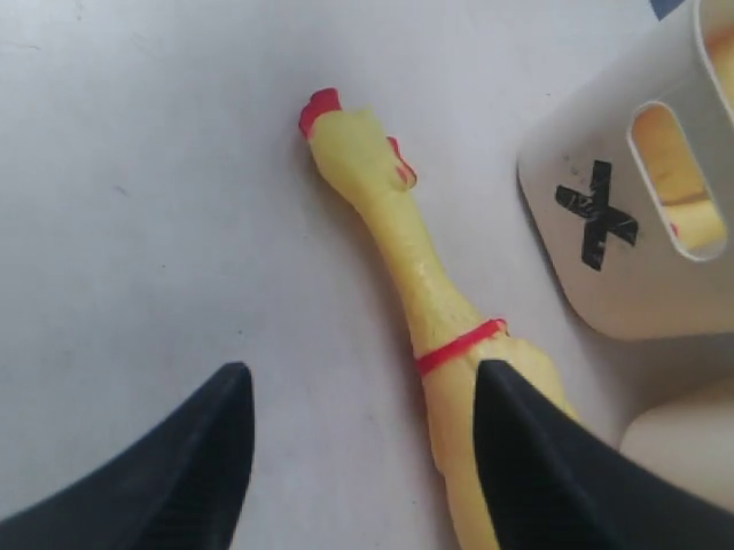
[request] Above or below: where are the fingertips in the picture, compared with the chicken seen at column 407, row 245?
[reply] below
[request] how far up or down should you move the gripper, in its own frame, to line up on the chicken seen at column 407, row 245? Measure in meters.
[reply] 0.026 m down
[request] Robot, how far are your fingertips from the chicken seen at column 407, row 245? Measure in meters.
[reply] 0.170 m
